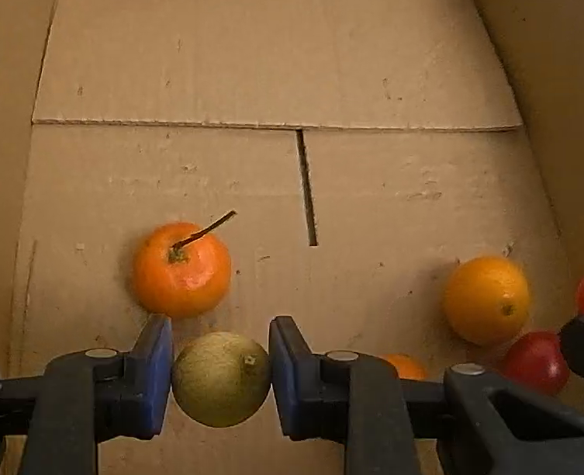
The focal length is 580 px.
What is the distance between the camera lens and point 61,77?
27.2 centimetres

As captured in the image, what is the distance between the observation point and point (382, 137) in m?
0.29

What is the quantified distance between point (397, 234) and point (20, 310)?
0.17 m

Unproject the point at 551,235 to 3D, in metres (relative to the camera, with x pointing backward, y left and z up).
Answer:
(-0.283, -0.138, -0.001)

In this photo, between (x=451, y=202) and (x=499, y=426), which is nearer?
(x=499, y=426)

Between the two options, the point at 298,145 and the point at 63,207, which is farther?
the point at 298,145

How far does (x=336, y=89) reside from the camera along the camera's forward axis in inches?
11.83

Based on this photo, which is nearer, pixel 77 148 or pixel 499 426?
pixel 499 426

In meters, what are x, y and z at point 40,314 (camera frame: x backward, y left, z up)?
(-0.226, 0.105, -0.034)

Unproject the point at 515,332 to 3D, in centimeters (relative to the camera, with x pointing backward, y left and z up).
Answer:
(-23.1, -9.5, -4.1)

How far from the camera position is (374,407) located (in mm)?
90

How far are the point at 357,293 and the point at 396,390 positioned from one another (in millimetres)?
162

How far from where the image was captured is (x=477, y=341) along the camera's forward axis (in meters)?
0.23

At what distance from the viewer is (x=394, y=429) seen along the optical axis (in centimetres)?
8.2

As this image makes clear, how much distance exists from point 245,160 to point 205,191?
0.03 metres

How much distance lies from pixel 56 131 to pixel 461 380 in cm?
23.2

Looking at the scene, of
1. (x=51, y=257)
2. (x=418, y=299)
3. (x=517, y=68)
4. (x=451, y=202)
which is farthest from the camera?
(x=517, y=68)

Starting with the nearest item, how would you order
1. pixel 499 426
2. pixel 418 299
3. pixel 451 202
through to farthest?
pixel 499 426
pixel 418 299
pixel 451 202

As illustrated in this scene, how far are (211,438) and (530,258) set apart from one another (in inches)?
6.94

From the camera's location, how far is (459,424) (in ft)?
0.29

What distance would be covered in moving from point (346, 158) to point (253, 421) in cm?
13.5

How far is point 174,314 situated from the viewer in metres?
0.22

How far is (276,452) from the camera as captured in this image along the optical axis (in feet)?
0.73
